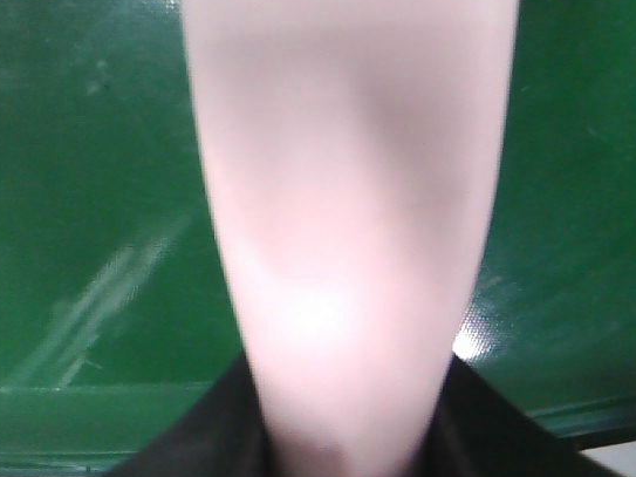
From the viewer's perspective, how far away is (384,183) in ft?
0.245

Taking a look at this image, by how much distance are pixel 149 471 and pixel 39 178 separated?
119 millimetres

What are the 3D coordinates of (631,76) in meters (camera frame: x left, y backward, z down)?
(-0.081, -0.146, -0.042)

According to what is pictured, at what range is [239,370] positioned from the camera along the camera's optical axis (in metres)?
0.103

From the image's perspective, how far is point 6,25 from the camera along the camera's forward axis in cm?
14.7

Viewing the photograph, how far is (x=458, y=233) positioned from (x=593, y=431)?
147 mm

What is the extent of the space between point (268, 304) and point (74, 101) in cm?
10.5

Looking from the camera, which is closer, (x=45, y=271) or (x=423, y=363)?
(x=423, y=363)

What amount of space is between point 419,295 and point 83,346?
0.145 meters

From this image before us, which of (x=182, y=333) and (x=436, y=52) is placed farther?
(x=182, y=333)

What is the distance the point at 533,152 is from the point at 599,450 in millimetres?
101

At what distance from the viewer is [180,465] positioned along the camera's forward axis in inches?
2.89

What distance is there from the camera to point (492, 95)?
0.273 ft

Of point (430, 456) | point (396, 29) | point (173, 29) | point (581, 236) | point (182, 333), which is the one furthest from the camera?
point (182, 333)

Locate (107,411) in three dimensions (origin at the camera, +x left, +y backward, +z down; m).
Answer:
(0.071, -0.203, 0.058)

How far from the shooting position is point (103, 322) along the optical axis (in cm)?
18.7

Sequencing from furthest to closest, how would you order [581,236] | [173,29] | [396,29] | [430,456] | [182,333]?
[182,333], [581,236], [173,29], [430,456], [396,29]

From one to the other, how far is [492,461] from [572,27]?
11.4cm

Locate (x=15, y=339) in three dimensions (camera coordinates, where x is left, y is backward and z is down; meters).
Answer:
(0.095, -0.191, 0.032)

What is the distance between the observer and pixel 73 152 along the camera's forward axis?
0.532ft

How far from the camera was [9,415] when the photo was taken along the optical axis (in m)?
0.205

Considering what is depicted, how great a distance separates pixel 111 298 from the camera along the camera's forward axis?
183mm

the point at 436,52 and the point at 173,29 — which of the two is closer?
the point at 436,52
